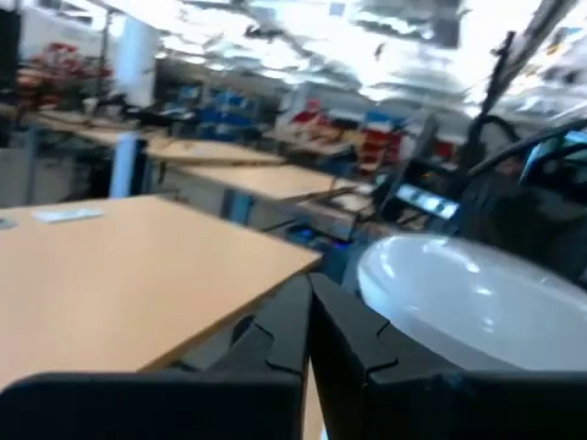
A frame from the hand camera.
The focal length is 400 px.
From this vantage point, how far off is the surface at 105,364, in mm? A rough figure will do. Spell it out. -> five hundred thirty-four millimetres
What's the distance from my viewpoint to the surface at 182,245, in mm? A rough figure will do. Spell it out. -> one thousand sixty-one millimetres
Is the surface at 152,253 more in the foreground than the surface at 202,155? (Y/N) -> Y
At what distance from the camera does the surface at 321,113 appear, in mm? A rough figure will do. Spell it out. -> five thousand one hundred forty-six millimetres
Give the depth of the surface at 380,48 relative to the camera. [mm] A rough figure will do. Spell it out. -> four thousand eight hundred sixty-five millimetres
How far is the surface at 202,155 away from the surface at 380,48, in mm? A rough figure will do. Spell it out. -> three thousand one hundred ninety-two millimetres
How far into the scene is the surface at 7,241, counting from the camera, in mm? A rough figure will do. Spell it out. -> eight hundred thirty millimetres
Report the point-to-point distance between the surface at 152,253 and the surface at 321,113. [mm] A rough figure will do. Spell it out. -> four thousand four hundred ninety-three millimetres
